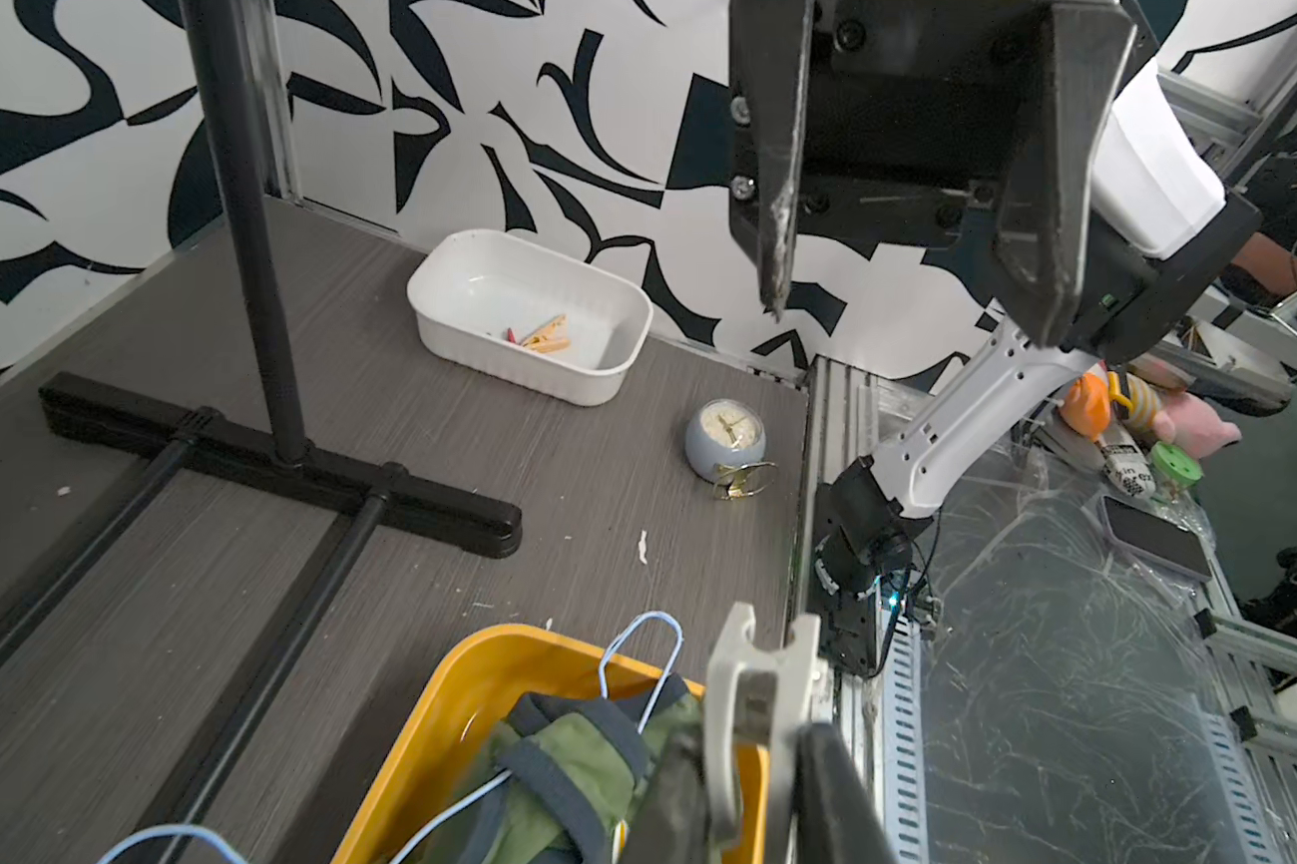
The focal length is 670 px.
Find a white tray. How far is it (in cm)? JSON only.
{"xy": [488, 285], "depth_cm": 80.4}
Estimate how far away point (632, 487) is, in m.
0.697
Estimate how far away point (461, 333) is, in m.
0.688
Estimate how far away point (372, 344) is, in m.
0.708
